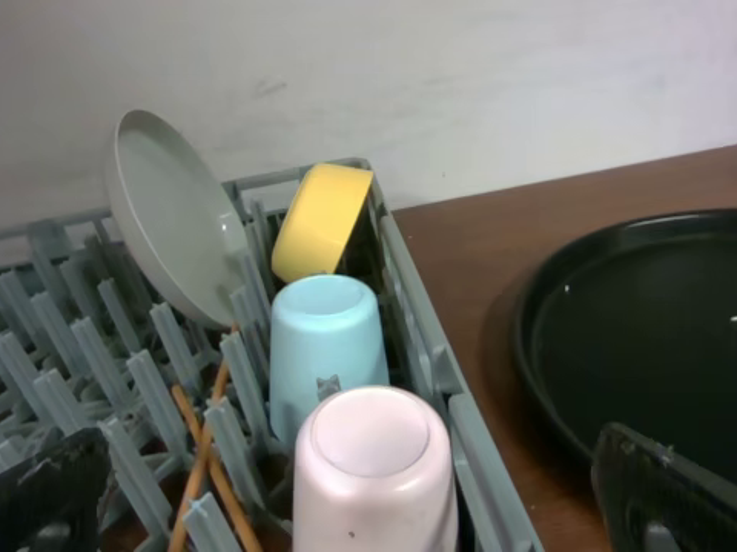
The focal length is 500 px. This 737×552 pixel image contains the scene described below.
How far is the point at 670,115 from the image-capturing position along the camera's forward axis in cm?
60.1

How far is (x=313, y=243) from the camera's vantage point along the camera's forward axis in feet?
1.168

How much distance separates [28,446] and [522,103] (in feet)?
1.866

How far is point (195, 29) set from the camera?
1.656ft

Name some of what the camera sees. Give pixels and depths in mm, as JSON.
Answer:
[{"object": "blue cup", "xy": [324, 345], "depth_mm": 248}, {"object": "pink cup", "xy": [370, 459], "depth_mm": 174}]

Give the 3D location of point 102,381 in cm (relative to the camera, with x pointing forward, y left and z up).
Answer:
(33.8, 18.5, -7.3)

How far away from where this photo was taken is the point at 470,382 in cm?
34.5

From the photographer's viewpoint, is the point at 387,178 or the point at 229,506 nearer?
the point at 229,506

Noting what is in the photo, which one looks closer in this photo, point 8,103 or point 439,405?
point 439,405

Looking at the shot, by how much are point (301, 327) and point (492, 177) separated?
437mm

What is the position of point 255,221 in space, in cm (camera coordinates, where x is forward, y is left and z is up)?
(46.8, 10.7, 5.1)

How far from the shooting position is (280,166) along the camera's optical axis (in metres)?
0.582

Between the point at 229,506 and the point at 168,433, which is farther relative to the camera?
the point at 168,433

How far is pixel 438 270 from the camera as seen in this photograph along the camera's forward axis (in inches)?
18.91

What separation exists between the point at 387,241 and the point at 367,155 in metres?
0.283

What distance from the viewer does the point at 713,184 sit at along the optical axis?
547 mm

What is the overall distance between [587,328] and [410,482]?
249 mm

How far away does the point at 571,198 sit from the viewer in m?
0.572
